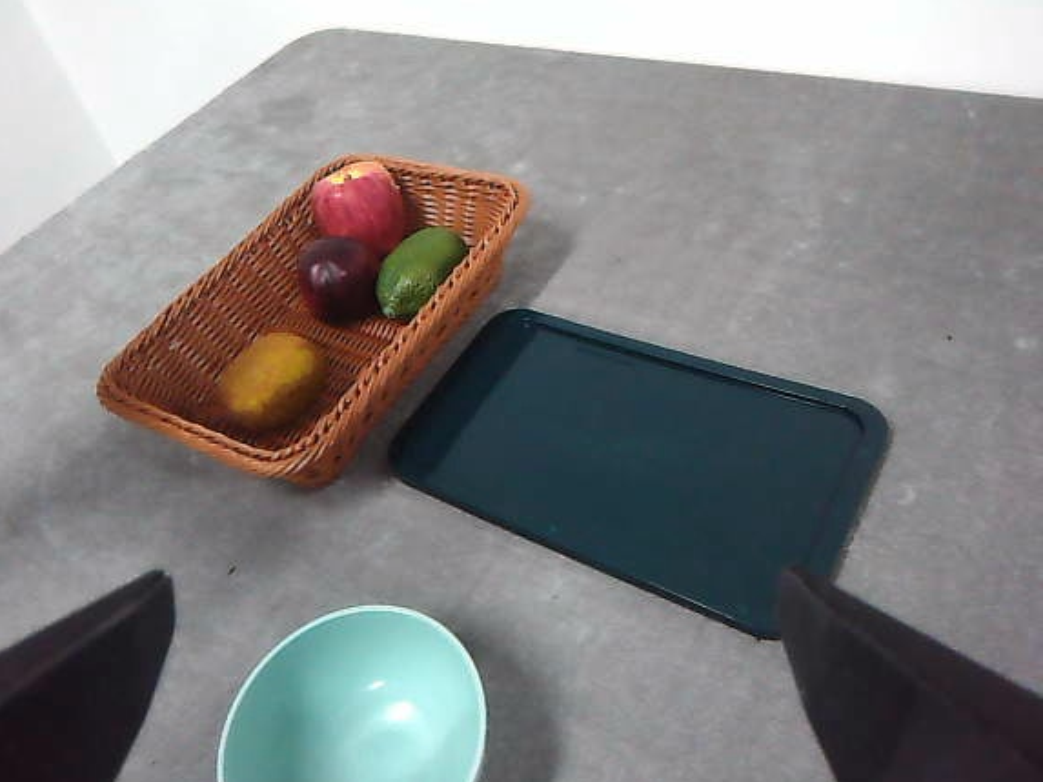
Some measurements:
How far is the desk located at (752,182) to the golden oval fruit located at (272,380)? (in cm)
40.1 cm
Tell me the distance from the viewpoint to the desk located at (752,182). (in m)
0.646 m
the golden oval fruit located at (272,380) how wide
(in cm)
7.1 cm
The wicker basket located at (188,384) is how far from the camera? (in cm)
59.0 cm
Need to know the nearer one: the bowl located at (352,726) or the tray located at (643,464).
the bowl
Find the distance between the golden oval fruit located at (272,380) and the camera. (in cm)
52.5 cm
